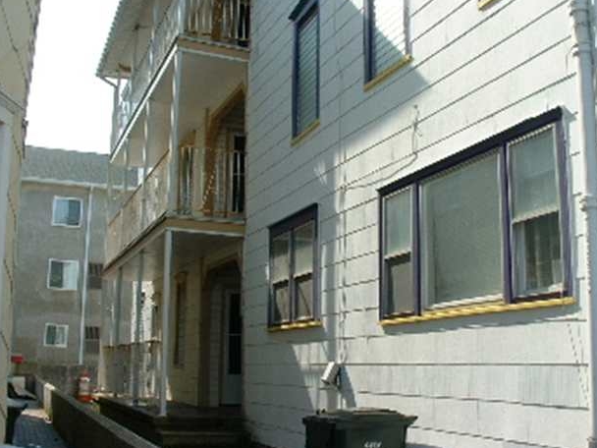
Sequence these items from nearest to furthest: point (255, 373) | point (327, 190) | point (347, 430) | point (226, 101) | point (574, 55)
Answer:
point (574, 55)
point (347, 430)
point (327, 190)
point (255, 373)
point (226, 101)

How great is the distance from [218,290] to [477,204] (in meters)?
9.57

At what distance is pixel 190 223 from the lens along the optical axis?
12450mm

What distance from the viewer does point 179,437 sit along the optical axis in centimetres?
1167

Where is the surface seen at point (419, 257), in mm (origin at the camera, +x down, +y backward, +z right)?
(323, -7628, 1155)

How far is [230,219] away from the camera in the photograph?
1300cm

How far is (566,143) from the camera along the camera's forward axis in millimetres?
5773

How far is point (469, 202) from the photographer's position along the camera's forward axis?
23.0 ft

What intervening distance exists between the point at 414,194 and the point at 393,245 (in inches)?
26.7

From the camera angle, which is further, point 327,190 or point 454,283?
point 327,190

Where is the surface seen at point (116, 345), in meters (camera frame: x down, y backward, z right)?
(2.49, -16.46, -3.73)

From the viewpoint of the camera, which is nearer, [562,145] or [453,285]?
[562,145]

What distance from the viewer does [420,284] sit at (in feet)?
24.8

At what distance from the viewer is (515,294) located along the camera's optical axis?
20.3 ft

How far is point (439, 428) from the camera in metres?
7.10

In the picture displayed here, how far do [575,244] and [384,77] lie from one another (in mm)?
3584

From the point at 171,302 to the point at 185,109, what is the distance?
196 inches

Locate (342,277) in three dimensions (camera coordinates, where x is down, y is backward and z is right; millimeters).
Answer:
(618, -9245, 504)

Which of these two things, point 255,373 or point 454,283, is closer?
point 454,283

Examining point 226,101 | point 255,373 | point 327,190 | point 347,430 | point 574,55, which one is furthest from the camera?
point 226,101

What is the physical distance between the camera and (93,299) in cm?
3672

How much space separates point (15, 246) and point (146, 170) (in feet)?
27.8

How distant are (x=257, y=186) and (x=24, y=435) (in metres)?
6.70
